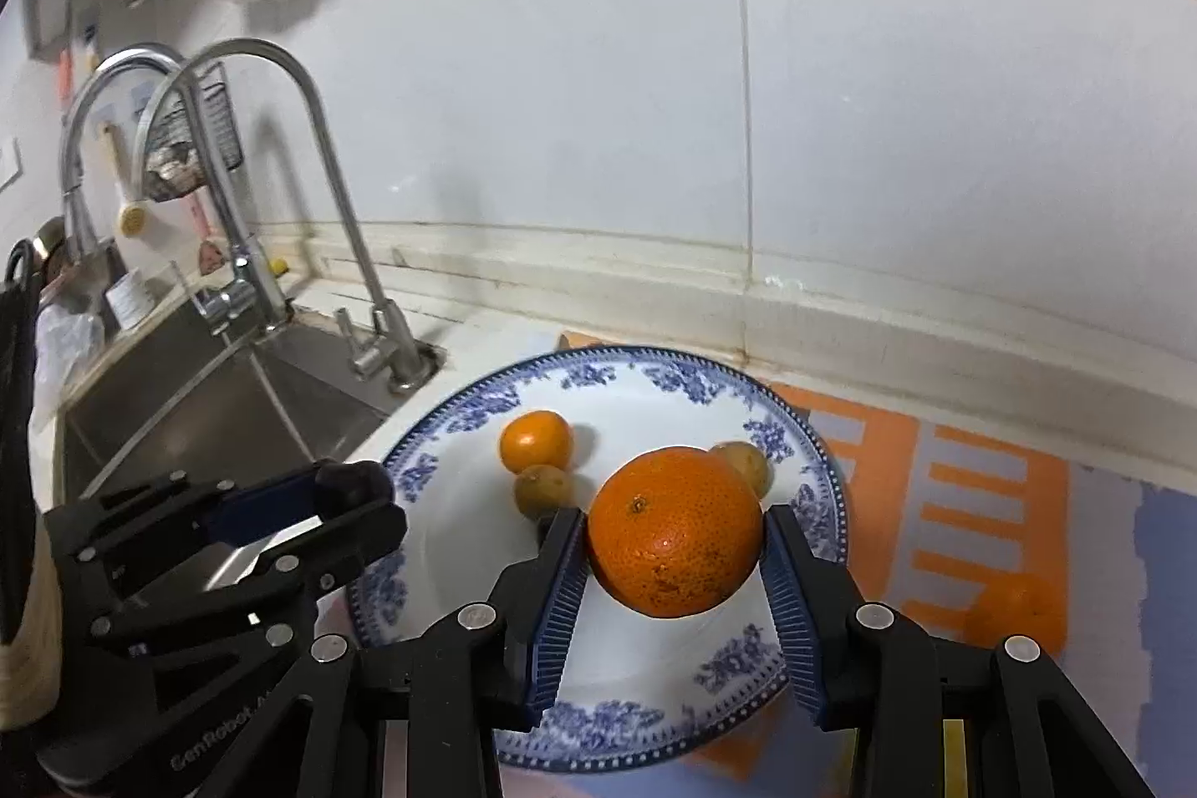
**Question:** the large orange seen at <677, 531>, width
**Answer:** roughly 3.8cm

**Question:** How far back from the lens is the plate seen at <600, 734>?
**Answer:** roughly 13.4cm

